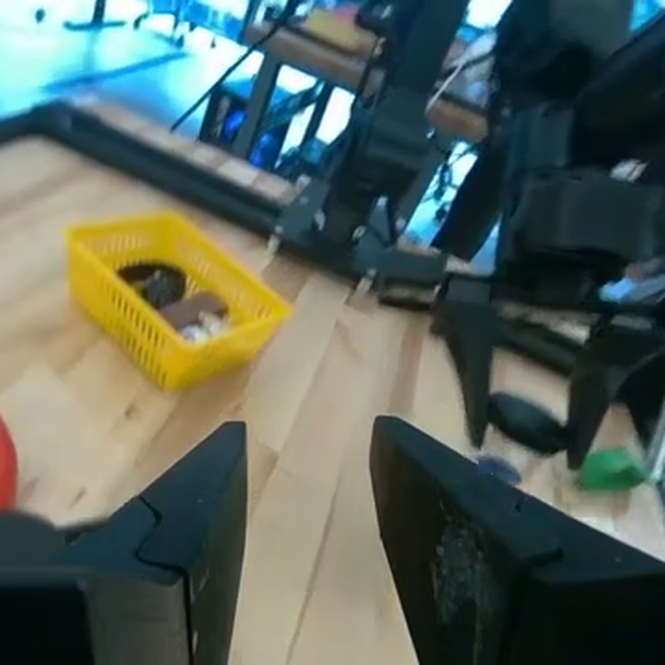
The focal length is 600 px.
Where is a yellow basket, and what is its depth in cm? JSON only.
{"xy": [119, 242], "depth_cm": 48.9}
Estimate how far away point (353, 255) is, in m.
0.652
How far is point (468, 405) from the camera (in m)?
0.322
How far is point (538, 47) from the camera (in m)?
0.339
